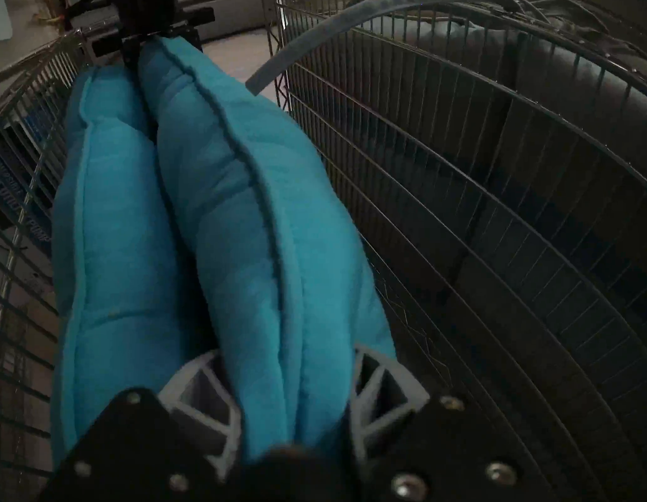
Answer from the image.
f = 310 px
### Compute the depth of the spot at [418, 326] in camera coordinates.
Roughly 52.0 centimeters.

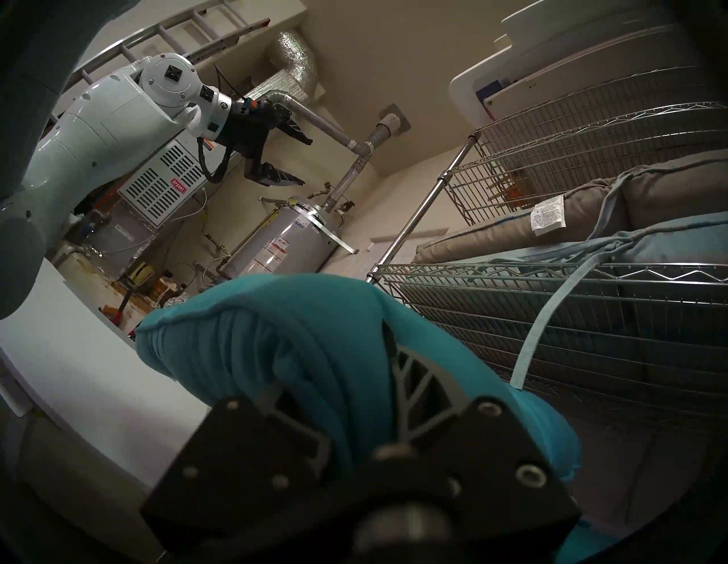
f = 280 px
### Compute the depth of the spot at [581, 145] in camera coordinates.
Roughly 60.2 centimeters.

